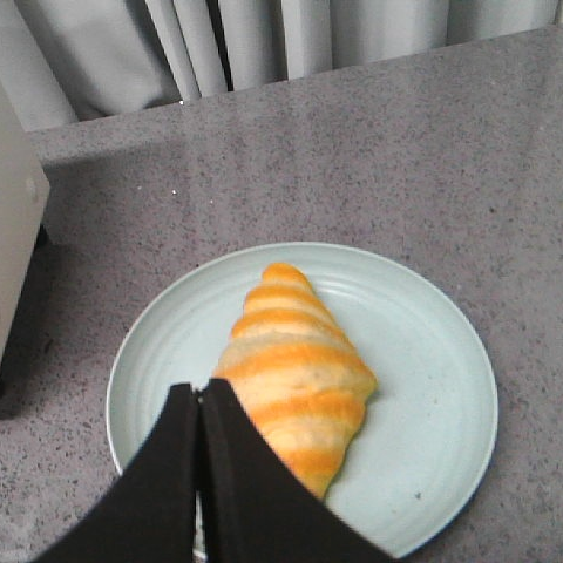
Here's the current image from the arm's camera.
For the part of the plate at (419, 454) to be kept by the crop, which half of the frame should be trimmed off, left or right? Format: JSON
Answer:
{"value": "left"}
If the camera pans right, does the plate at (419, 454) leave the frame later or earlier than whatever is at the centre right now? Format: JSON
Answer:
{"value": "later"}
